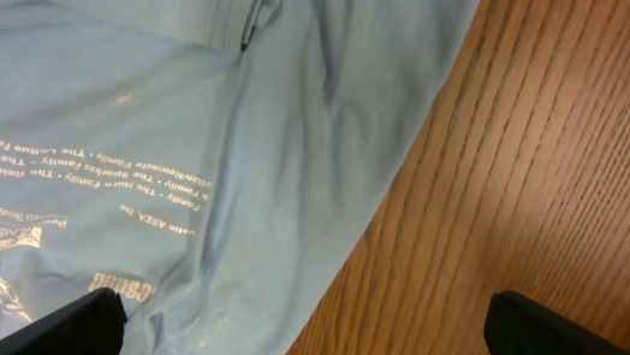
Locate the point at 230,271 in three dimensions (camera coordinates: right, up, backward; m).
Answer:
(-0.056, -0.062, -0.258)

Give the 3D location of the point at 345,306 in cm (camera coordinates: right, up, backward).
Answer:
(2.0, -8.7, -26.7)

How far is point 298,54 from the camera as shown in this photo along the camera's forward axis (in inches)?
8.26

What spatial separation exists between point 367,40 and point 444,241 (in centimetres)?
13.1

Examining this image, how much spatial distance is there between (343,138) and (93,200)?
164 mm

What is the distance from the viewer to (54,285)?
26.9 cm

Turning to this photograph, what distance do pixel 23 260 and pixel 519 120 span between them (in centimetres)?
33.1

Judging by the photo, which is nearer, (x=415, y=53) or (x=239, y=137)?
(x=415, y=53)

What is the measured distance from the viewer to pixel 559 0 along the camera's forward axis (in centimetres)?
19.7

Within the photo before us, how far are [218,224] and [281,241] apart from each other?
0.137 feet

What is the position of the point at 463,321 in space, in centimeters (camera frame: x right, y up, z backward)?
(10.0, -9.7, -26.7)

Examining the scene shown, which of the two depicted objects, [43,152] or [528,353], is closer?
[528,353]

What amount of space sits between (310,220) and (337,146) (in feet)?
0.166

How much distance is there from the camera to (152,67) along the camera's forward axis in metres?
0.214

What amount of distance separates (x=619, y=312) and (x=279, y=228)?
0.228 metres

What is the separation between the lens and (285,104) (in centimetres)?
22.0

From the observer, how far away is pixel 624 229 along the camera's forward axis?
0.239 m

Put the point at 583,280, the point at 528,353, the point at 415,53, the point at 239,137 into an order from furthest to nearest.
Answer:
the point at 583,280, the point at 239,137, the point at 415,53, the point at 528,353

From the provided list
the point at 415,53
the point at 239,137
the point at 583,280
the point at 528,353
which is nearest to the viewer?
the point at 528,353

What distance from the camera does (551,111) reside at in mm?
216

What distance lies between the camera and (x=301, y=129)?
224mm

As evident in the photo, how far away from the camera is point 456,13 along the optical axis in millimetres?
199

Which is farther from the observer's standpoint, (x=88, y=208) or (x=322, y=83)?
(x=88, y=208)
